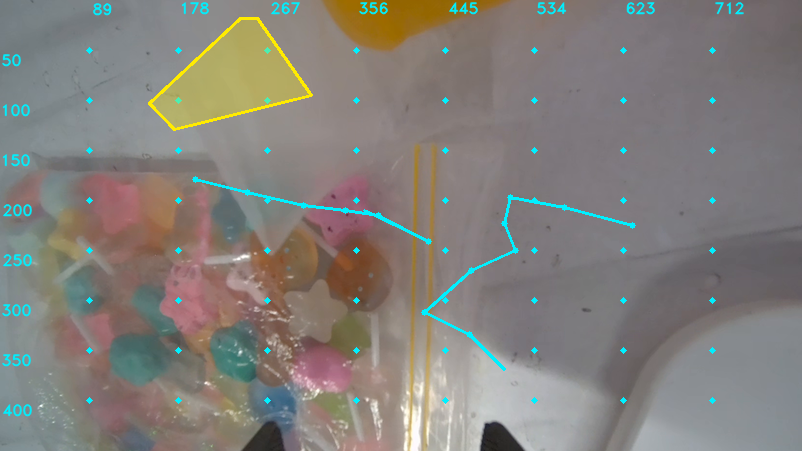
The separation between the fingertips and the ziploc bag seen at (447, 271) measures 54 mm.
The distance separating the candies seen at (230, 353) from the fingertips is 71 mm.
